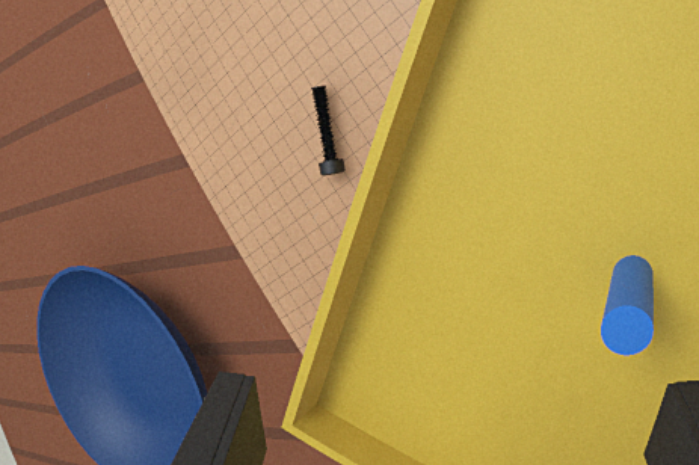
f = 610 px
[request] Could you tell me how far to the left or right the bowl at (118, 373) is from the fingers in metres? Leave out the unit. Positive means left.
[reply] 0.226
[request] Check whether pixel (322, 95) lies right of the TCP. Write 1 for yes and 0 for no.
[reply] 0
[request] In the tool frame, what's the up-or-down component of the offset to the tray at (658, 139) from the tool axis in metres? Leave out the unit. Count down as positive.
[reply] -0.013
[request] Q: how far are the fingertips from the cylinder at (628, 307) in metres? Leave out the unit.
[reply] 0.102
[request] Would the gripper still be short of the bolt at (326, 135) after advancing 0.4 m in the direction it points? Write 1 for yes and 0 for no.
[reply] 0
